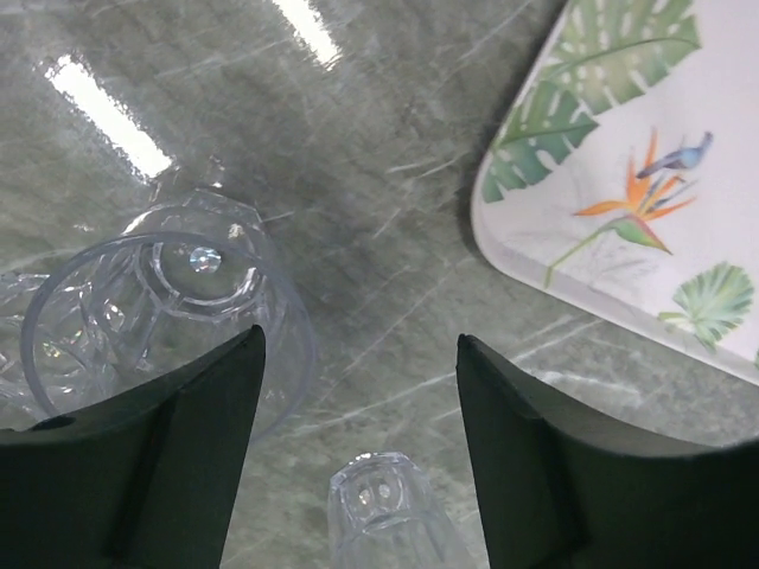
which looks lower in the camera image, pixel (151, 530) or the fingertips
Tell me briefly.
Pixel (151, 530) is lower in the camera image.
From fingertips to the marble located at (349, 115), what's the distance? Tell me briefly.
About 0.112 meters.
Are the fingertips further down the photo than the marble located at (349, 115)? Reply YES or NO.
YES.
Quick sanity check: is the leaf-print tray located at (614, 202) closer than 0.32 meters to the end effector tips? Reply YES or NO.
YES
